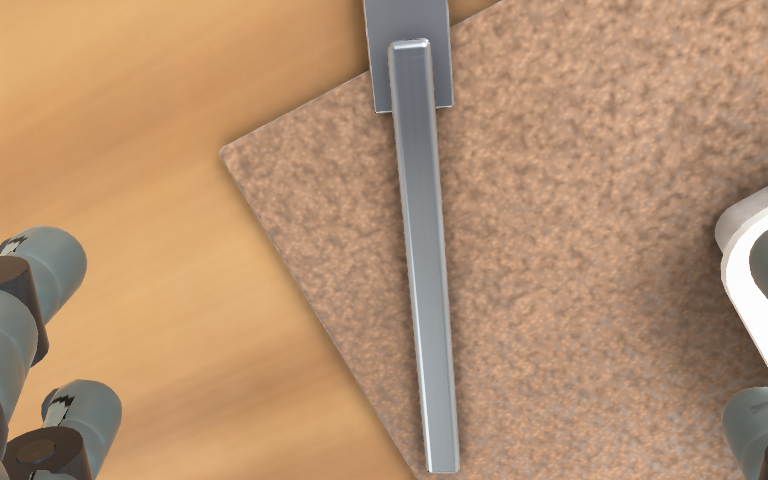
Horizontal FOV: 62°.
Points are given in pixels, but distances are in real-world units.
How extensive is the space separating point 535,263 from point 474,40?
8.6 cm

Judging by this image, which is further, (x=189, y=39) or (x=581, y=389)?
(x=581, y=389)

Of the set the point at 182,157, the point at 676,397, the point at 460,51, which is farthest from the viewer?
the point at 676,397

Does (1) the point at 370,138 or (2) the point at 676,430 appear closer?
(1) the point at 370,138

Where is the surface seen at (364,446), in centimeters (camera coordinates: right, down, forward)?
(-0.9, 9.3, 28.9)

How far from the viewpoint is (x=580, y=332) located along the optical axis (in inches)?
10.06

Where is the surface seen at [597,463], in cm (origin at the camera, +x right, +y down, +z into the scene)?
(9.3, 9.7, 27.9)

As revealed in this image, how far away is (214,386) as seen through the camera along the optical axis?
282 millimetres

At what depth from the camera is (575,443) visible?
0.275 m

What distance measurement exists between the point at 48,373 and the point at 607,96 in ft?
0.846

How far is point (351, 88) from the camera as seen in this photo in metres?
0.225

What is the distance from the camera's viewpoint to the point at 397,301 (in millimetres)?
255

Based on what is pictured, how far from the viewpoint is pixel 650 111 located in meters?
0.223

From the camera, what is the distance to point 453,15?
8.67 inches

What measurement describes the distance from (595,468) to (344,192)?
0.163 m

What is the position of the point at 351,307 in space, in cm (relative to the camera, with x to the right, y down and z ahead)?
(-1.3, 2.7, 25.7)

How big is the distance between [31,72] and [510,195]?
18.1 centimetres

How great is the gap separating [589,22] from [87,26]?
17.4 cm

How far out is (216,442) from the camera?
29.3 cm

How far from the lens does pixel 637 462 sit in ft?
0.909

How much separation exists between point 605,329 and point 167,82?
0.192 meters

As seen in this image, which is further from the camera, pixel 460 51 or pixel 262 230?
pixel 262 230

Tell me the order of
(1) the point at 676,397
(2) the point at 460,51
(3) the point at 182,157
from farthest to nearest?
(1) the point at 676,397, (3) the point at 182,157, (2) the point at 460,51
